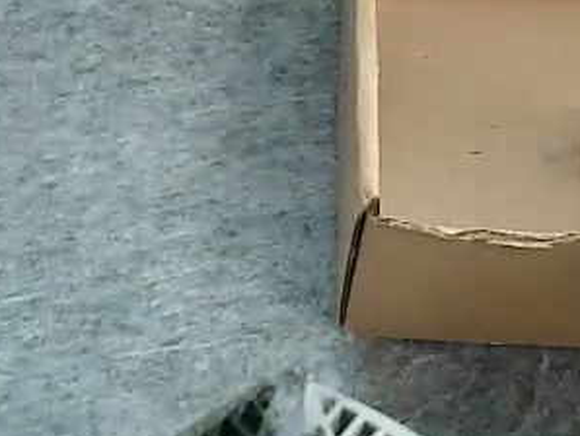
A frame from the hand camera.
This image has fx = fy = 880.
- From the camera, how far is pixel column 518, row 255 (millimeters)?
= 181
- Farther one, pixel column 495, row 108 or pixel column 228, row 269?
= pixel column 495, row 108
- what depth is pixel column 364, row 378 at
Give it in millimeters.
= 210
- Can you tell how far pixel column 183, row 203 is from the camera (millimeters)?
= 241
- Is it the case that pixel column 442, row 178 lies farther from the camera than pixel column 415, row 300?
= Yes
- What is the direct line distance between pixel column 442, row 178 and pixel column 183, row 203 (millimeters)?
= 73
